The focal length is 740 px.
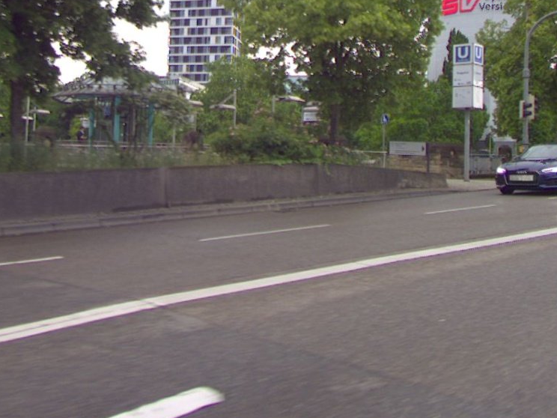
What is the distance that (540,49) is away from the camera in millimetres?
30641

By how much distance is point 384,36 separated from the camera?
62.1 ft

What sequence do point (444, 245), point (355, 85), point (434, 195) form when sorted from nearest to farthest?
point (444, 245)
point (434, 195)
point (355, 85)

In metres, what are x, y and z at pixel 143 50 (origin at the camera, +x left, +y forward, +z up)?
(2.79, 15.06, 3.15)

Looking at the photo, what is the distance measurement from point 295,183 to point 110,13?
19.7 feet

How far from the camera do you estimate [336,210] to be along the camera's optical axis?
52.5 ft

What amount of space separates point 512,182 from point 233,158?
804 cm

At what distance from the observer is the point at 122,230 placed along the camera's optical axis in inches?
485

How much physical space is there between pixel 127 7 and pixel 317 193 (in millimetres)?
6516

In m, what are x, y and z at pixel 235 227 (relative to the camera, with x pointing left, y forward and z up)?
(0.74, 12.59, -0.29)

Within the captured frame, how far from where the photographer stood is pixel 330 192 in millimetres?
19491

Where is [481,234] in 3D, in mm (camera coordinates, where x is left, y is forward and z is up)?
(-2769, 11239, -300)

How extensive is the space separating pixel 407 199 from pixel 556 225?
6.77 meters

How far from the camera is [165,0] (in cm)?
1514

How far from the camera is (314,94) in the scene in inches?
823

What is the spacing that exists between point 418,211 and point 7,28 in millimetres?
8687

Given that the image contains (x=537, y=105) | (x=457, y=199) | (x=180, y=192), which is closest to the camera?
(x=180, y=192)

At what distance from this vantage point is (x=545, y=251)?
971 centimetres

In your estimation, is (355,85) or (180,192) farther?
(355,85)

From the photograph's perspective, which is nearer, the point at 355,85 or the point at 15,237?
the point at 15,237

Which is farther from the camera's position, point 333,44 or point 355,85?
point 355,85

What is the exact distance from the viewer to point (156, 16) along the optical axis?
1541 centimetres

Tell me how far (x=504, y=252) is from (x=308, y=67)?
1121 centimetres
